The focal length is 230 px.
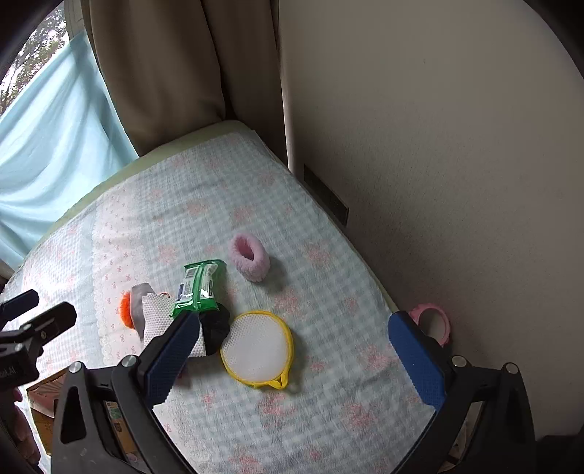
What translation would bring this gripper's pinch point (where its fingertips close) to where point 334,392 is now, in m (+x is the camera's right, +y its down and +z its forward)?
(0.058, 0.163, 0.135)

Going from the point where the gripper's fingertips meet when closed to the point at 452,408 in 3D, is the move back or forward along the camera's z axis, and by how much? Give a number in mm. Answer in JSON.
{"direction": "back", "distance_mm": 88}

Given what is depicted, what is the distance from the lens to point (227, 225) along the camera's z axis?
1.378 feet

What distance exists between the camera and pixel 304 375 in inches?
11.09

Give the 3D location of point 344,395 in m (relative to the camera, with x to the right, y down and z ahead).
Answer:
(0.073, 0.204, 0.261)

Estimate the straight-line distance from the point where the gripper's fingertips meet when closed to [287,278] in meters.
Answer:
0.232

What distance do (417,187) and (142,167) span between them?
745 mm

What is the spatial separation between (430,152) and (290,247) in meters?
0.297

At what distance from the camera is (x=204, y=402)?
0.265 meters

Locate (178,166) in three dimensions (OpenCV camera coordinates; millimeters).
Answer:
(-314, -229, 530)

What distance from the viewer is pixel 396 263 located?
0.528m

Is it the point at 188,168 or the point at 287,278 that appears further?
the point at 188,168

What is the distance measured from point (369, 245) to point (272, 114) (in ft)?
1.845

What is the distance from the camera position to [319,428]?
0.776 ft

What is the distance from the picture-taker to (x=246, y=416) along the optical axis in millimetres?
252

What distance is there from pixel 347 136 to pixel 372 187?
5.45 inches

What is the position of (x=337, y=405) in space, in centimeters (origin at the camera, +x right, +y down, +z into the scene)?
(6.3, 21.8, 25.3)

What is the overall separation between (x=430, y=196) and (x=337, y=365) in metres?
0.328

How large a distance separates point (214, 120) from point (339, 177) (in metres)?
0.481

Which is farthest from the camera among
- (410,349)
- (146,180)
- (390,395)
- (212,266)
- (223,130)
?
(223,130)

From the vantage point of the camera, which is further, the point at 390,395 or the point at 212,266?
the point at 212,266

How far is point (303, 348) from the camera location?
0.304m

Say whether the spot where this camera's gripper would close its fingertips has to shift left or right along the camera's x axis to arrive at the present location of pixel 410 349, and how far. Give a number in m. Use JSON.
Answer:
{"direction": "right", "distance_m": 0.052}

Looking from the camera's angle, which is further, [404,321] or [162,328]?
[162,328]

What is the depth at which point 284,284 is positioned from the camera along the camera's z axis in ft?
1.166

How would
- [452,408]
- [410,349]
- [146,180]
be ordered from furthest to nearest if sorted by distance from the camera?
[146,180] → [410,349] → [452,408]

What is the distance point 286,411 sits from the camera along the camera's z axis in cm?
25.4
